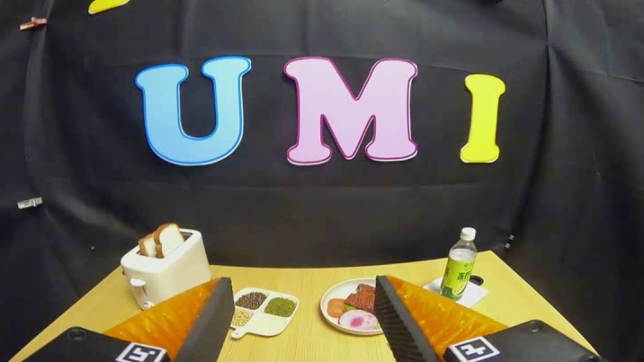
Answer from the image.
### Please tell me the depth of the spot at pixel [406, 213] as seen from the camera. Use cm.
Roughly 84.9 cm

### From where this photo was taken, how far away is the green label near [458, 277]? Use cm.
Roughly 56.5 cm

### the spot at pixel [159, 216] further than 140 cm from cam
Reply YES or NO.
NO

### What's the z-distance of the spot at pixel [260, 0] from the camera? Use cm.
Roughly 65.1 cm

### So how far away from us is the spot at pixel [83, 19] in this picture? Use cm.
Roughly 58.0 cm

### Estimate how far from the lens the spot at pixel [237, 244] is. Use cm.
Roughly 82.8 cm

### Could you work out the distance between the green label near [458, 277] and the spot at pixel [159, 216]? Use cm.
Roughly 82.1 cm

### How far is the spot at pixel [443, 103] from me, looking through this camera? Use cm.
Roughly 77.7 cm

